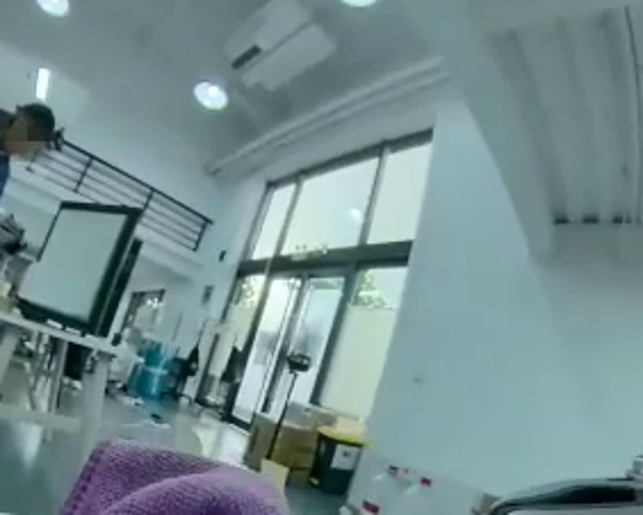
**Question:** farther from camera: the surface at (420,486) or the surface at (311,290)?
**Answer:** The surface at (311,290)

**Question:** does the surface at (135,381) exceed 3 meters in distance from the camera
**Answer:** Yes

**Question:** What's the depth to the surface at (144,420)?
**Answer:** About 2.98 meters

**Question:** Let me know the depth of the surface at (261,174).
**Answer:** About 6.77 meters

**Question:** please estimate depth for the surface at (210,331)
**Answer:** About 5.34 meters

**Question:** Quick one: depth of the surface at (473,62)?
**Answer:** About 1.55 meters

